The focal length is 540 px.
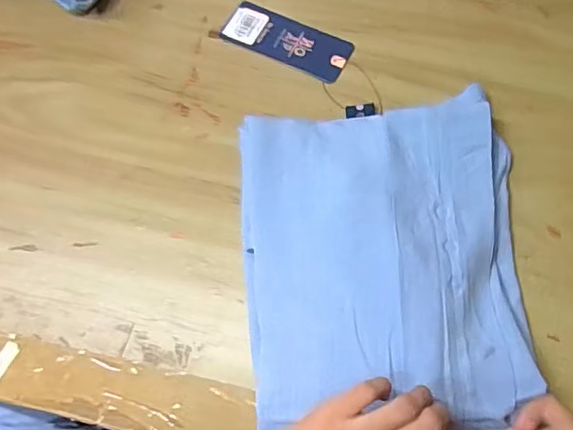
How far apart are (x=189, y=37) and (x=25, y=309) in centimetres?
27.5

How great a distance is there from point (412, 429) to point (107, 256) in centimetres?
28.4

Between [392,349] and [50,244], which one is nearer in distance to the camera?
[392,349]

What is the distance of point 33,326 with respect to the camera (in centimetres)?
44.5

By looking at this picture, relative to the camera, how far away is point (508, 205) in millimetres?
420

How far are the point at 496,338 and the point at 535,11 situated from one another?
0.309 m

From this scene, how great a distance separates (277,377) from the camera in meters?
0.366

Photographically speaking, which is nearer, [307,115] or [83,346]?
[83,346]

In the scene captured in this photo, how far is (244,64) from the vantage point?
513 mm

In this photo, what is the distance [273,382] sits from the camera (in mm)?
368

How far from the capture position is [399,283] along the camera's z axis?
1.189ft

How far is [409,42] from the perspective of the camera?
1.611 ft

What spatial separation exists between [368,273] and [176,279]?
16.1 cm

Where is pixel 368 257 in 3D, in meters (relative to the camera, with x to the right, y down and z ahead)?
(0.059, 0.030, 0.378)

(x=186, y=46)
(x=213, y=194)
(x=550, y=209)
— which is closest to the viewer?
(x=550, y=209)

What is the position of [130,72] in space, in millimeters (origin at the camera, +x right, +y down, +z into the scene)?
(-139, -129, 534)

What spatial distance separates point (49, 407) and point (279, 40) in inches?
14.08

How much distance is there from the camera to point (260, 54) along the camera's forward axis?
0.514m

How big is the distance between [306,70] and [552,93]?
0.218 m

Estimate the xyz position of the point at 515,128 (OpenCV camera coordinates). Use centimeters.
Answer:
(19.5, -7.4, 44.5)

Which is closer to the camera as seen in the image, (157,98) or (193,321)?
(193,321)

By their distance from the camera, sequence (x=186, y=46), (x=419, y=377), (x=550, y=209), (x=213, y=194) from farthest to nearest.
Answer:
1. (x=186, y=46)
2. (x=213, y=194)
3. (x=550, y=209)
4. (x=419, y=377)

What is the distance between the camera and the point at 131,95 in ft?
1.708
